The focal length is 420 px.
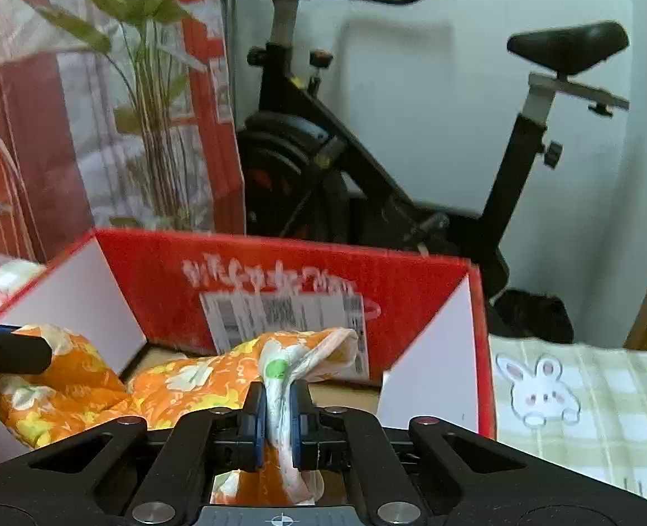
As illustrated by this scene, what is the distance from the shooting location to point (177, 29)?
2.335 ft

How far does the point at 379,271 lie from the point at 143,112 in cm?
64.8

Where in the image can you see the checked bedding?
[632,405]

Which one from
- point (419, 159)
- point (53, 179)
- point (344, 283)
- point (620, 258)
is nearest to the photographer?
point (344, 283)

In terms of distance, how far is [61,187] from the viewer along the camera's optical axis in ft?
2.00

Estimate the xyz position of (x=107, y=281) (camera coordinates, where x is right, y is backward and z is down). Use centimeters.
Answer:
(-19.0, -33.3, 1.4)

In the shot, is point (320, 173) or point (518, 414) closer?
point (518, 414)

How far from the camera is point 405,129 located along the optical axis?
1.13m

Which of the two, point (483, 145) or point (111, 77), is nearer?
point (111, 77)

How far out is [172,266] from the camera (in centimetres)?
31.9

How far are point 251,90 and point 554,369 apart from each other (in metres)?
0.99

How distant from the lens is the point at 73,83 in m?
0.57

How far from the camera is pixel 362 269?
0.28 m

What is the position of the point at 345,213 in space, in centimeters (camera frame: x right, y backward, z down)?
(5.5, -103.4, -12.2)

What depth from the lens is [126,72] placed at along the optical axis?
2.144ft

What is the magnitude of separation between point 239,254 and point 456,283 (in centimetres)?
15.5

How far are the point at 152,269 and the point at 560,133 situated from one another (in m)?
1.02

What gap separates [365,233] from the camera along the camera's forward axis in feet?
3.55
